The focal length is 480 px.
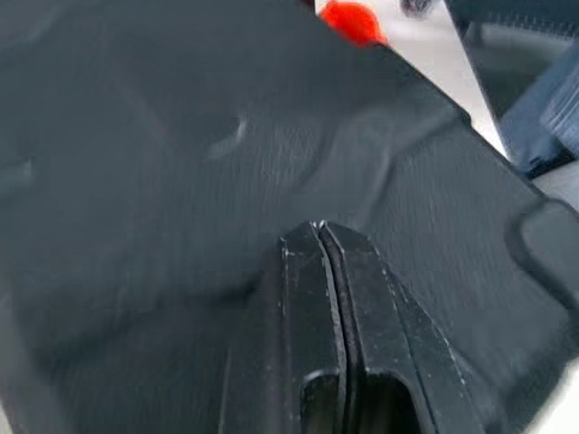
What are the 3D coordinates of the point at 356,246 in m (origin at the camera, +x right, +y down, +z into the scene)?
(0.012, 0.005, 0.089)

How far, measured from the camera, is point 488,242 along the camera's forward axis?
111mm

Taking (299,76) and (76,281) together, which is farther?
(299,76)

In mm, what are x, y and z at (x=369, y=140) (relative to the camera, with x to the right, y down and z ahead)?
(21, -20, 124)

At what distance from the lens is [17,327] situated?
0.094 m

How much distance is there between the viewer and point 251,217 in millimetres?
111

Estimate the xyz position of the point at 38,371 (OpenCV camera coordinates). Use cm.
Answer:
(-4.8, 3.0, 8.9)

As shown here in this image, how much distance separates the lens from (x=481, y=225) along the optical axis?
0.372 ft

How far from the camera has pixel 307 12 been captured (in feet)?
0.515

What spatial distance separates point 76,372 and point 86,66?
0.297 ft

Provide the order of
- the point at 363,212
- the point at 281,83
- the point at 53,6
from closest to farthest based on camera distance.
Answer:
the point at 363,212 → the point at 281,83 → the point at 53,6

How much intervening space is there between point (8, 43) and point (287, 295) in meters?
0.136

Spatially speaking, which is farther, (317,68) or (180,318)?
(317,68)

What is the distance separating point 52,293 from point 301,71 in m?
0.088

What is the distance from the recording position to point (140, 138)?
0.122m

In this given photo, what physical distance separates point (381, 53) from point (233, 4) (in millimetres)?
53

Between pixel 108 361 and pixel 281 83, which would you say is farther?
pixel 281 83

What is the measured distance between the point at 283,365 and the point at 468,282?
2.40 inches

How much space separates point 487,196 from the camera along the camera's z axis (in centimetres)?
11.8

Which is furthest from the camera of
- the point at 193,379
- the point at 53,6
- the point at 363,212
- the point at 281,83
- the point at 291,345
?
the point at 53,6

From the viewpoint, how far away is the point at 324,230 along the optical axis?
96 millimetres

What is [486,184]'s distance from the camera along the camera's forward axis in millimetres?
120

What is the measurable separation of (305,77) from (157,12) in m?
0.058
